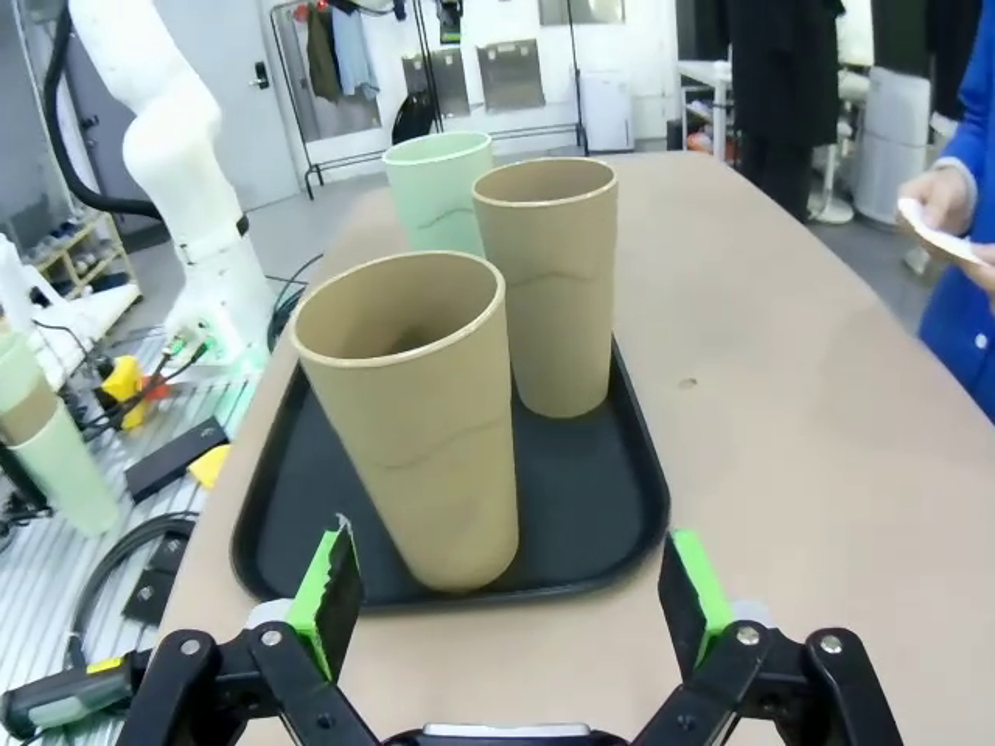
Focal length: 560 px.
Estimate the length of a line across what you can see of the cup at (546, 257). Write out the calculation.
Physical size: about 17.0 cm
Edge pixels: (546, 159), (546, 415)
Apparent size = 415 - 159 = 256 px
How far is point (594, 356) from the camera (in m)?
0.353
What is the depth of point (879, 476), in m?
0.303
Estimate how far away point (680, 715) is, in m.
0.073
